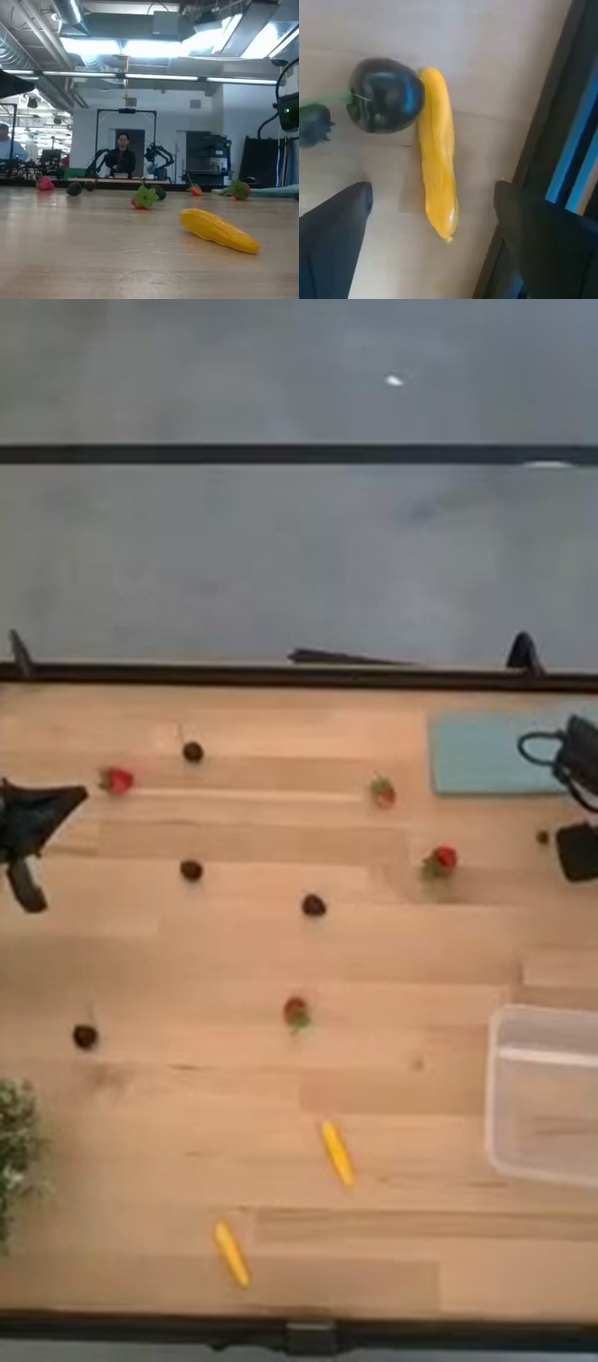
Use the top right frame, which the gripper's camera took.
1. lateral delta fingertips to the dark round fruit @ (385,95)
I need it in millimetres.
19 left
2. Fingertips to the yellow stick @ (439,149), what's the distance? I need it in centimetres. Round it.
2
